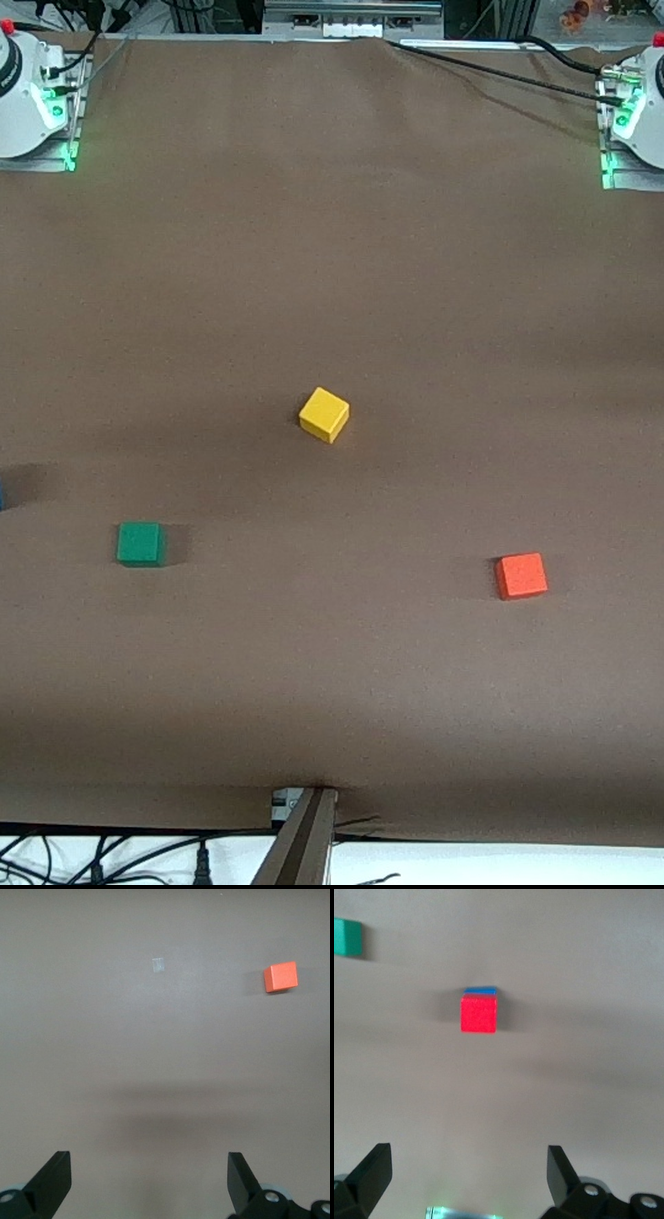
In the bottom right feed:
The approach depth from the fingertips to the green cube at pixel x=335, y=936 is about 24 cm.
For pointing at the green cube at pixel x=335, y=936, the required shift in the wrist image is up.
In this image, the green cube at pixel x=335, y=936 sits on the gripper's left.
